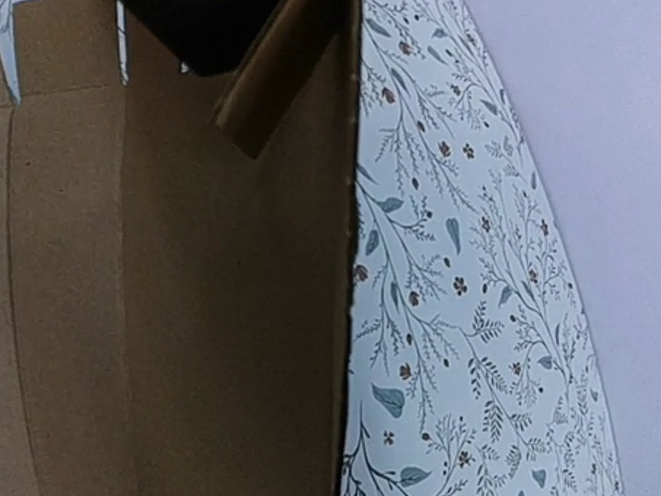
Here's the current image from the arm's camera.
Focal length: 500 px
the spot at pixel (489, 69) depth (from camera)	551 mm
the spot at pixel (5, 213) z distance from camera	176 mm
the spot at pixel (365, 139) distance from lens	382 mm
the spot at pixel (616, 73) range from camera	463 mm
